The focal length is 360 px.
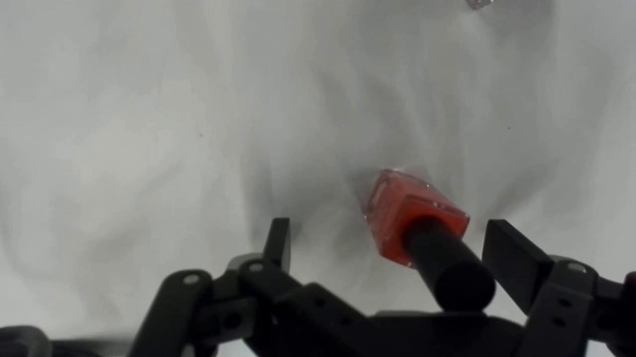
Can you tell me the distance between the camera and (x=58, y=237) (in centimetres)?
18.2

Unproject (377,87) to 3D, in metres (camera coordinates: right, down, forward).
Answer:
(0.026, -0.042, 0.164)

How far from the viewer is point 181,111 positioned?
16.6 cm

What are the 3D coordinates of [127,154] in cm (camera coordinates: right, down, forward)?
(-9.0, -1.2, 17.1)

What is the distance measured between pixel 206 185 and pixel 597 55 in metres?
0.187

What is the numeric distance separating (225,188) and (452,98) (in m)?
0.114

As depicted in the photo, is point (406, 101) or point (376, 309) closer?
point (406, 101)

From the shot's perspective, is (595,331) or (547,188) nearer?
(595,331)

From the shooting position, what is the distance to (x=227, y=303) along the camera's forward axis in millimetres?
111

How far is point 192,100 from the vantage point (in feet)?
0.539

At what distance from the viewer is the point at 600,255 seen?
7.41 inches

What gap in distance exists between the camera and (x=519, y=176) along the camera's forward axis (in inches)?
6.95

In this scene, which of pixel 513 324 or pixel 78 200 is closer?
pixel 513 324

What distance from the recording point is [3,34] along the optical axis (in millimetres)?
156

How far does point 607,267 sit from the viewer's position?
190 millimetres

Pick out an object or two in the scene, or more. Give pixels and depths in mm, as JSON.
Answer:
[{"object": "red bottle", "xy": [393, 225], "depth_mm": 143}]

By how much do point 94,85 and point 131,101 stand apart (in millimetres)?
17

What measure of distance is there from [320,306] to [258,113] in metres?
0.102
